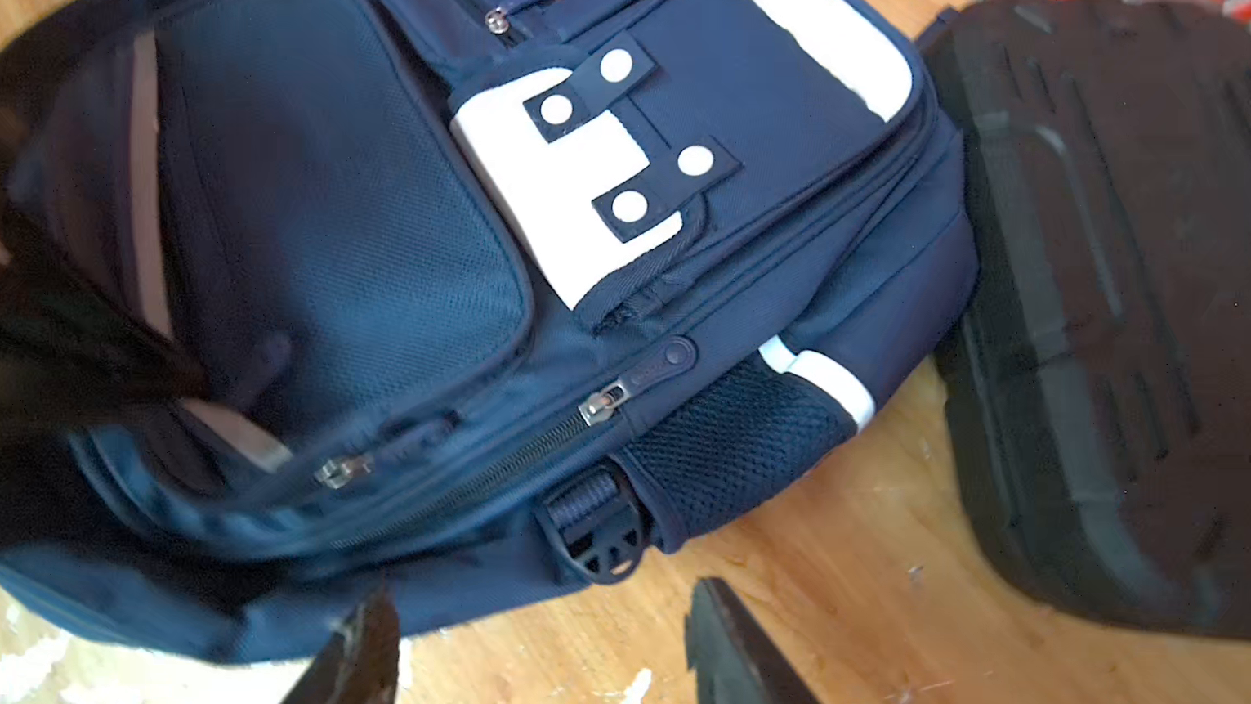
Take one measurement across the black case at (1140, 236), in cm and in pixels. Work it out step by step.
Actual size ≈ 24.3 cm
Edge pixels: (1127, 1), (1163, 632)
Apparent size = √((1163 - 1127)² + (632 - 1)²) = 632 px
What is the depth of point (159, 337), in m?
0.188
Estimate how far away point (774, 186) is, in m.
0.211
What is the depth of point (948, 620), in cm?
21.7
